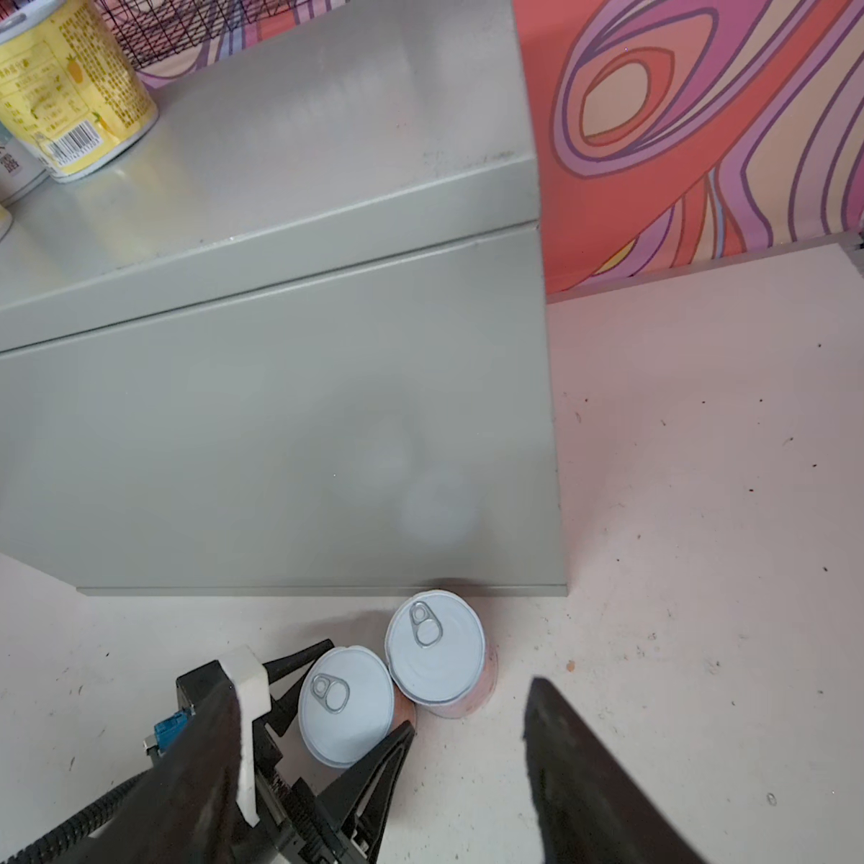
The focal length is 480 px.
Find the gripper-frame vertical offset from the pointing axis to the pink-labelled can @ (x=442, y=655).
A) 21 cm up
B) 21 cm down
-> B) 21 cm down
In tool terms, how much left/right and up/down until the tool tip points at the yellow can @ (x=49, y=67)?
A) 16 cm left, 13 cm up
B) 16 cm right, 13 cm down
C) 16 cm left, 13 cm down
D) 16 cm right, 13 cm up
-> A) 16 cm left, 13 cm up
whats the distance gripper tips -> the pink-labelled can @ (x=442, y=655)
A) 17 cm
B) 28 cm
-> B) 28 cm
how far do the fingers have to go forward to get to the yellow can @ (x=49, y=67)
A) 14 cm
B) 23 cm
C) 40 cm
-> B) 23 cm
